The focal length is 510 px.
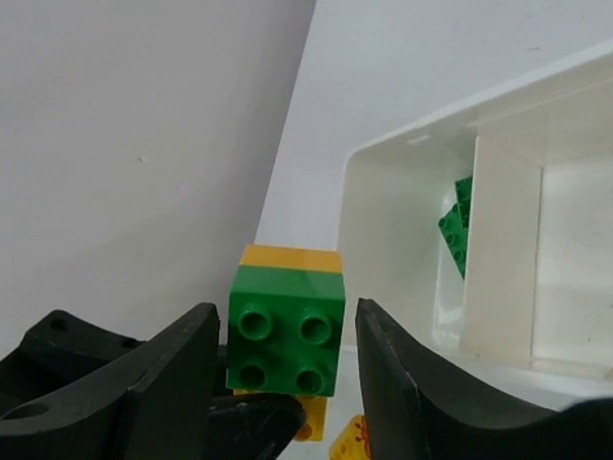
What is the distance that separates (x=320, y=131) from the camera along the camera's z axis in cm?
61.5

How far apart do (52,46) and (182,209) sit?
26.1cm

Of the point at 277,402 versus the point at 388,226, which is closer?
the point at 277,402

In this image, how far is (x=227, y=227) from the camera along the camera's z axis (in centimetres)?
77.4

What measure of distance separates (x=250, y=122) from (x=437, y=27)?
1.202 feet

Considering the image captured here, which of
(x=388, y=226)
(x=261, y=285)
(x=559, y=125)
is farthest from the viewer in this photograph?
(x=388, y=226)

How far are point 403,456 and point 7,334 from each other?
0.713 metres

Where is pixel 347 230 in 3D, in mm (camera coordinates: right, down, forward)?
(29, 0, 363)

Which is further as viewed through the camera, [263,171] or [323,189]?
[263,171]

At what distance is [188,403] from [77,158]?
0.631 m

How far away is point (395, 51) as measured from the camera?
0.510m

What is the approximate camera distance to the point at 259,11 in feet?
2.451

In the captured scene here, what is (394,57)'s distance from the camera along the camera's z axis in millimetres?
508

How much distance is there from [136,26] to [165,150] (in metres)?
0.164

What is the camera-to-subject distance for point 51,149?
25.53 inches

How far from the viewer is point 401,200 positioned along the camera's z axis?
38.3cm

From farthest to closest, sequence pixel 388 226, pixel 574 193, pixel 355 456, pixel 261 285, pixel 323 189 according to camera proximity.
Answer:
pixel 323 189, pixel 388 226, pixel 355 456, pixel 574 193, pixel 261 285

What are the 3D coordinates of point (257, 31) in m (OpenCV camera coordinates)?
(-0.072, -0.287, 0.750)

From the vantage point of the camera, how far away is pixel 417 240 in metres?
0.387

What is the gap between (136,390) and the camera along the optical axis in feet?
0.273

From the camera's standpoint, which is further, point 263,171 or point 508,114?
point 263,171

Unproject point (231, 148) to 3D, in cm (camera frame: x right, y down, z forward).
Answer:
(-11.1, -12.0, 75.9)

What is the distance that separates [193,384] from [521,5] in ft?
1.235
